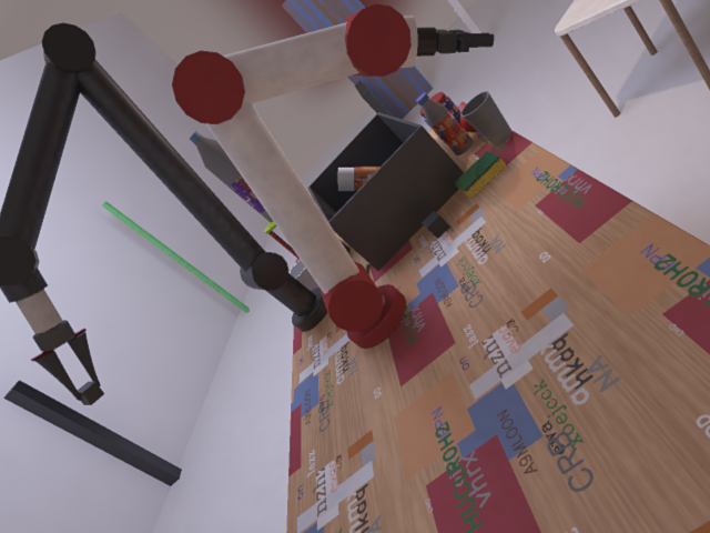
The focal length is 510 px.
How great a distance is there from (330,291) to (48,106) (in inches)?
25.58

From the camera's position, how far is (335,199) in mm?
1516

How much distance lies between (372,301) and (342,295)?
0.059 m

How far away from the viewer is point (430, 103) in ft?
3.998

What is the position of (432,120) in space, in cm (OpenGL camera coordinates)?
(18.9, 35.5, -122.9)

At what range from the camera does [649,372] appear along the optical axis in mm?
542

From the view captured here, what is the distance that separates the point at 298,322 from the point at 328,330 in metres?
0.102

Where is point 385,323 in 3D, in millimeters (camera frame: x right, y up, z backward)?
(58, -109, -959)

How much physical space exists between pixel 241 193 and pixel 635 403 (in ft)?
3.679

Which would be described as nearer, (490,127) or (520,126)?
(490,127)

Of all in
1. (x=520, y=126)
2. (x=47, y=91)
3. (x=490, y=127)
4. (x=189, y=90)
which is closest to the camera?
(x=189, y=90)

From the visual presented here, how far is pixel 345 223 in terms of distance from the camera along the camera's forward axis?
1.136 meters

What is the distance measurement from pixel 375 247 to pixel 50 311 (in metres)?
0.675

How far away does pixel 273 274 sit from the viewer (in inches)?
46.88

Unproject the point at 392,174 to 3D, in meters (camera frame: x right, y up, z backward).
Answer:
(0.083, 0.202, -1.117)

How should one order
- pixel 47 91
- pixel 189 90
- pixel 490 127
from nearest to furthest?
pixel 189 90, pixel 47 91, pixel 490 127

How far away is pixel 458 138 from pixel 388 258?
1.157 feet

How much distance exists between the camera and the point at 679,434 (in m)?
0.481

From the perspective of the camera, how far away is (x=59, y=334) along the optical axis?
3.247 ft

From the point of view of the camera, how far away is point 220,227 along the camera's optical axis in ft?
3.769

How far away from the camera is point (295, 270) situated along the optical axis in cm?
142.5

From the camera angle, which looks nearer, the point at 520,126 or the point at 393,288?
the point at 393,288
